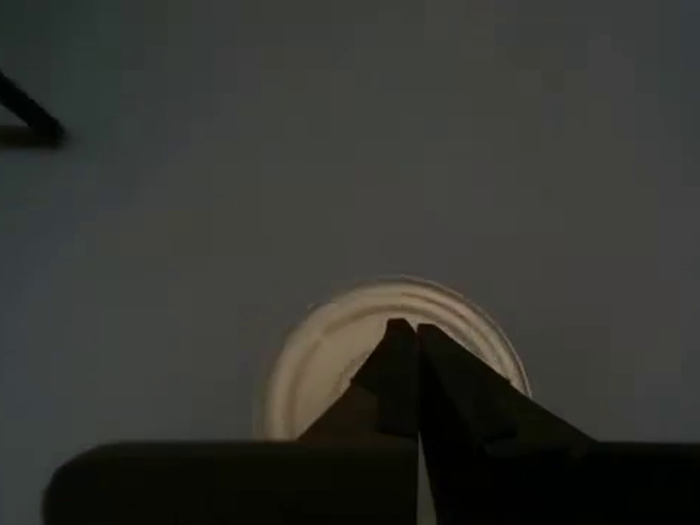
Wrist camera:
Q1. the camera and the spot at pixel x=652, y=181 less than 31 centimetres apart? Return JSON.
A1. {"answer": true}

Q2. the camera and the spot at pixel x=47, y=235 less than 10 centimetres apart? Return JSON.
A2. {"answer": false}

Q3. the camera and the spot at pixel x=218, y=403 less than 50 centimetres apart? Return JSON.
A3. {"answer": true}

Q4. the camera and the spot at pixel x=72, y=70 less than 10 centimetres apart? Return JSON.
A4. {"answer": false}

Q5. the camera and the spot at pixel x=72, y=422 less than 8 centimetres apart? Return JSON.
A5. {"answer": false}

